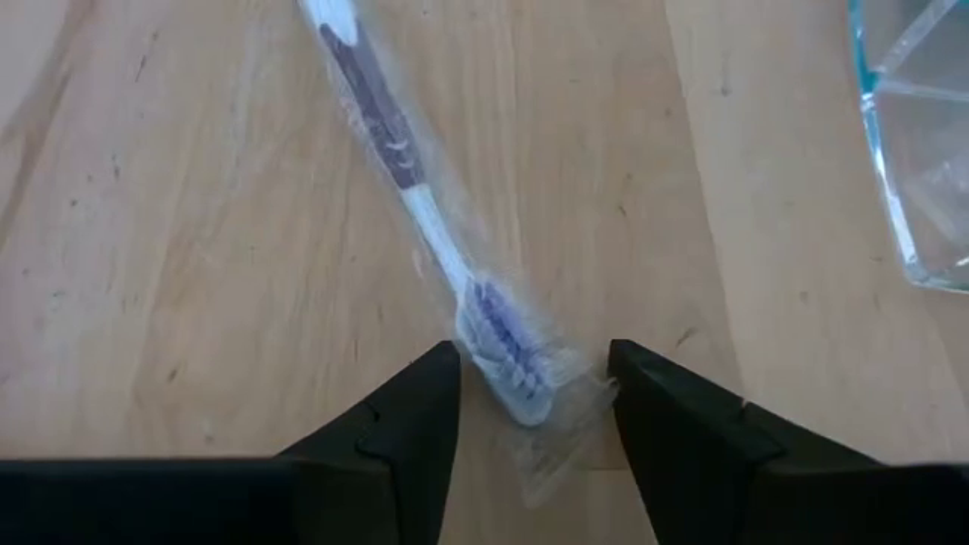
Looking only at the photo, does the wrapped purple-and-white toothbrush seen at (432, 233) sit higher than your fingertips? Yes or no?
yes

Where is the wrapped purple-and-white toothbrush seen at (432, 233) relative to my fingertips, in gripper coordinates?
left: 25 mm, up: 21 mm, forward: 26 mm

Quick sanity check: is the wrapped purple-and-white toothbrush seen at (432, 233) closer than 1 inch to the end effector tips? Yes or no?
no

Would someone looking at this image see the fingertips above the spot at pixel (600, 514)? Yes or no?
yes

